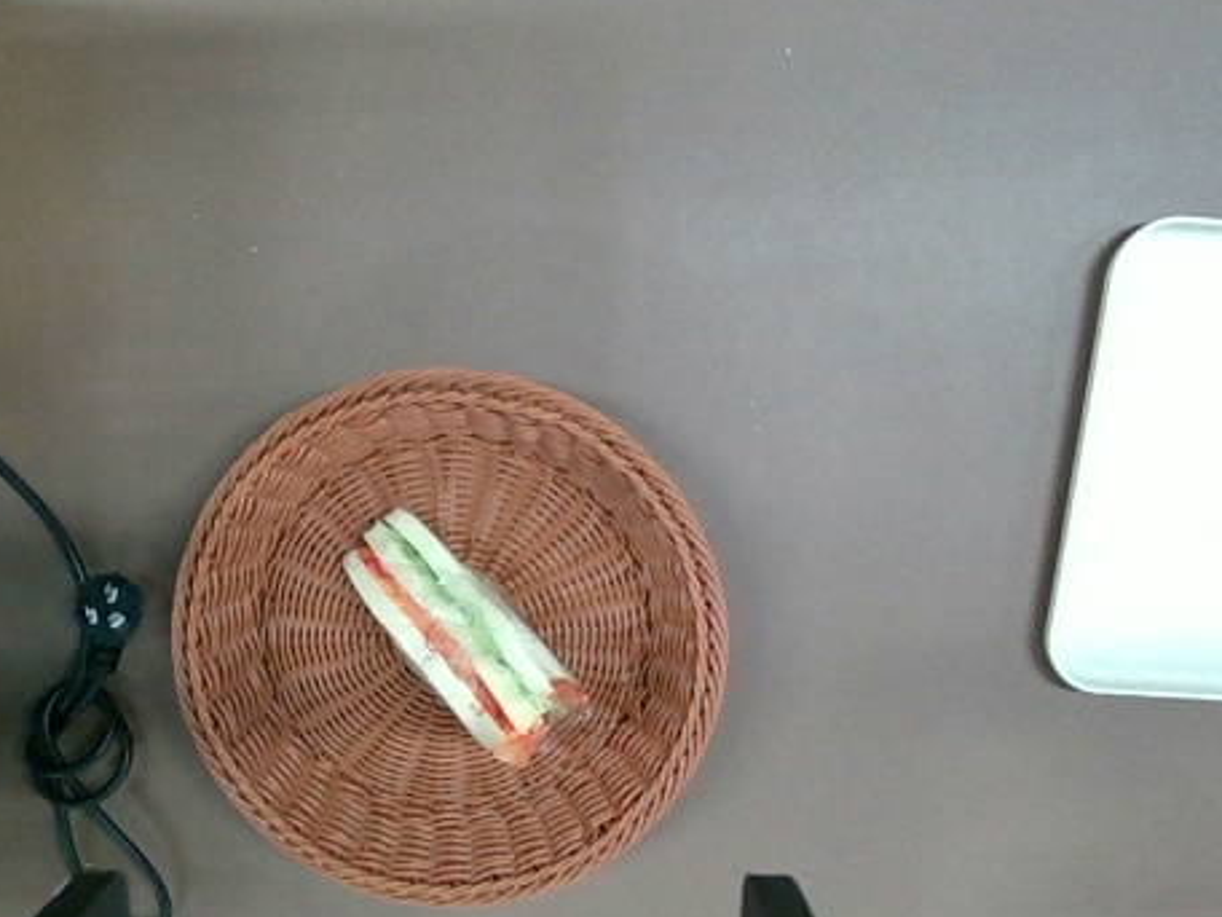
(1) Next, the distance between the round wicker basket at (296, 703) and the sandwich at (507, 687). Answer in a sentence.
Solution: The 3D distance between the round wicker basket at (296, 703) and the sandwich at (507, 687) comes to 169 millimeters.
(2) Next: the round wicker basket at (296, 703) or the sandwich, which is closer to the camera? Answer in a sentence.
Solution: The nearer to the camera, of the round wicker basket at (296, 703) and the sandwich, is the sandwich.
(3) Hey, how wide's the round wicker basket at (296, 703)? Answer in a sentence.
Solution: The round wicker basket at (296, 703) is approximately 289 millimeters in width.
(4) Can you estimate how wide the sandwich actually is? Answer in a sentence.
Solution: To grasp the sandwich, the gripper must open about 54 millimeters.
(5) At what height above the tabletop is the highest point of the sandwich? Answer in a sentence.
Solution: The top of the sandwich is 131 millimeters above the tabletop.
